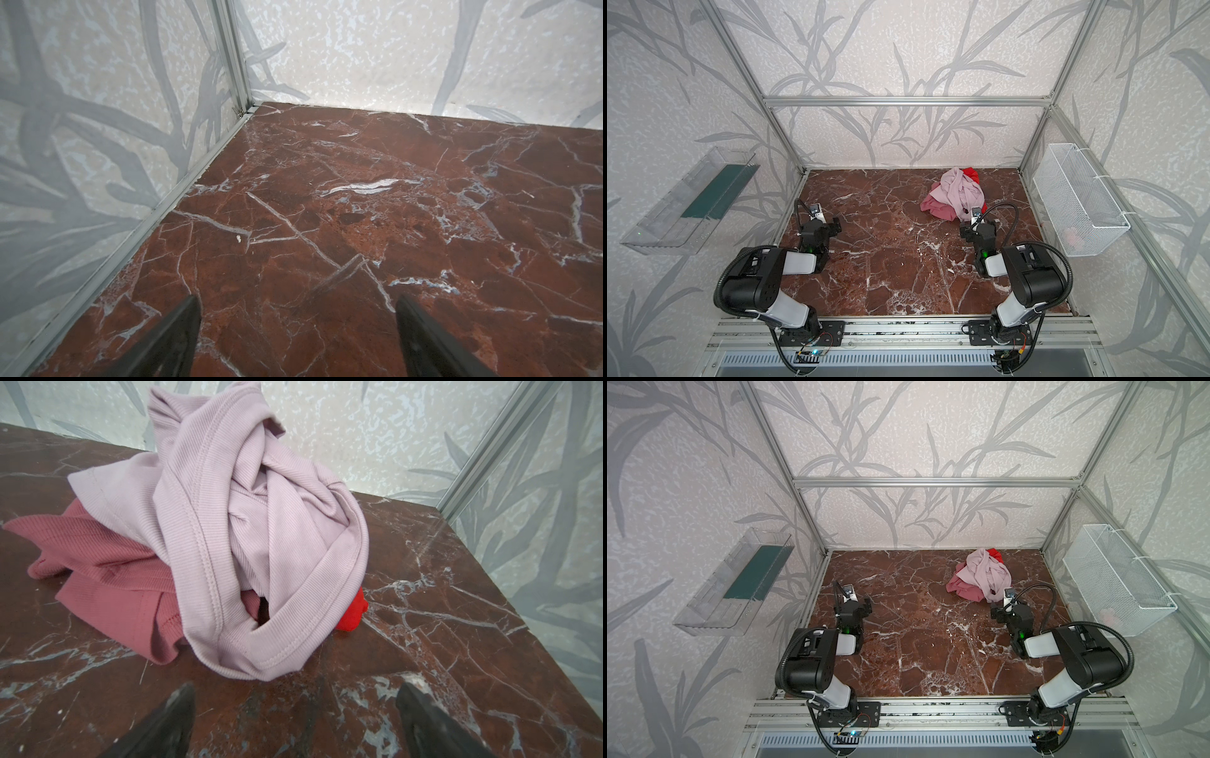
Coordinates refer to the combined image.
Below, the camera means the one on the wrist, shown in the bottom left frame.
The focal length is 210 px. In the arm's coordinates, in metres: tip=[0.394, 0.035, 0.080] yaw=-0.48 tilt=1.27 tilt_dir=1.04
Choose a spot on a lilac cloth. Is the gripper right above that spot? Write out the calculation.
Lilac cloth: pixel (244, 527)
Going straight down, the gripper lands at: (274, 731)
Error right in the picture: about -0.033 m
Error up in the picture: about 0.083 m
Picture right, in the arm's axes = (cos(yaw), sin(yaw)) = (cos(-0.48), sin(-0.48)) = (0.887, -0.462)
Picture up, in the arm's axes = (-sin(yaw), cos(yaw)) = (0.462, 0.887)
Move = error right * picture right + error up * picture up = -0.033 * (0.887, -0.462) + 0.083 * (0.462, 0.887) = (0.009, 0.089) m
New position = tip + move = (0.394, 0.035) + (0.009, 0.089) = (0.403, 0.124) m
Length of the move = sqrt(0.009^2 + 0.089^2) = 0.089 m
Lined up (within 0.02 m)? 0.089 >= 0.02, so no
